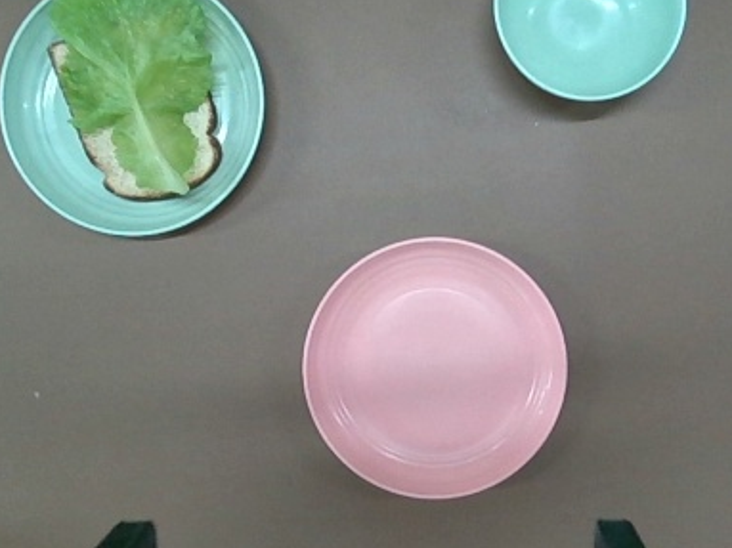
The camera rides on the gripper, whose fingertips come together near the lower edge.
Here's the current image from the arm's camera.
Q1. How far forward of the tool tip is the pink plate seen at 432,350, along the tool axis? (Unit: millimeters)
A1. 409 mm

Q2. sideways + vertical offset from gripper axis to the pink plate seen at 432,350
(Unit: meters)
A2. right: 0.016 m, then down: 0.045 m

